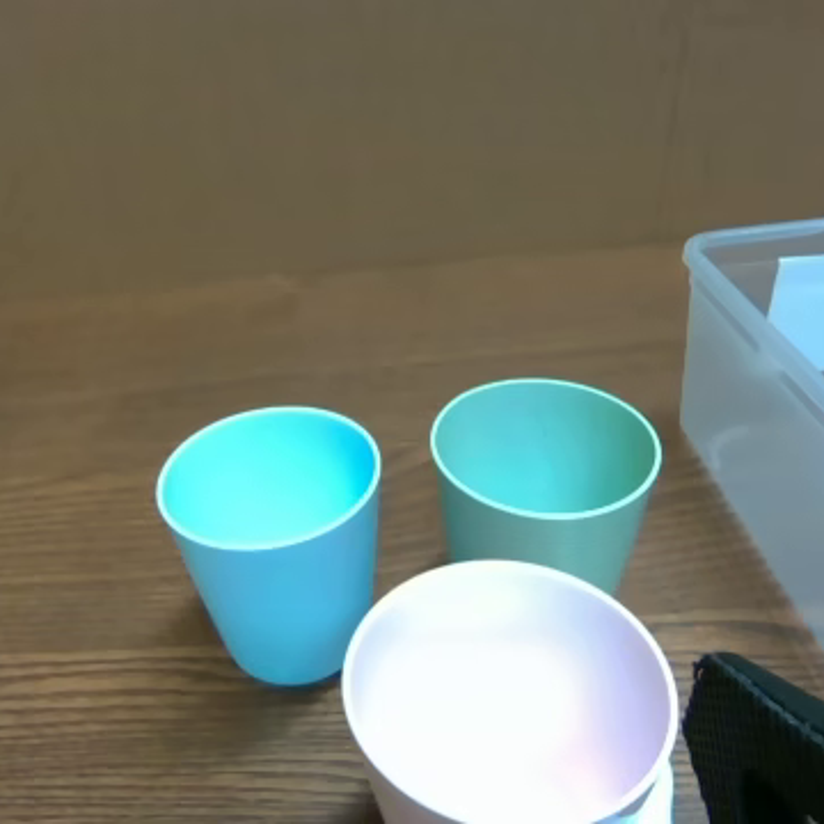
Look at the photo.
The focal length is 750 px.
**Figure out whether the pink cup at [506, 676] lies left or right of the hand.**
right

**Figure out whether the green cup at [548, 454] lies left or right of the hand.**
right

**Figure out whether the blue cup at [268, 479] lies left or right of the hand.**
left

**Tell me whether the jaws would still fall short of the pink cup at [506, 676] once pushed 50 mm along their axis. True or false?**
true

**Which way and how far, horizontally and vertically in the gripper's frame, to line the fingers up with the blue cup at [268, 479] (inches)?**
0.9 in left / 3.1 in down

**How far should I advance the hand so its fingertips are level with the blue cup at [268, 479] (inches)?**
7.0 in

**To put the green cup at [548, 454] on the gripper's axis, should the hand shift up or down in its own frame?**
down

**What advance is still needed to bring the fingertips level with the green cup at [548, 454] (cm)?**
18.7 cm

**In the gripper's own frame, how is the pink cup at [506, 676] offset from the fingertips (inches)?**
2.1 in right / 3.7 in down / 3.6 in forward

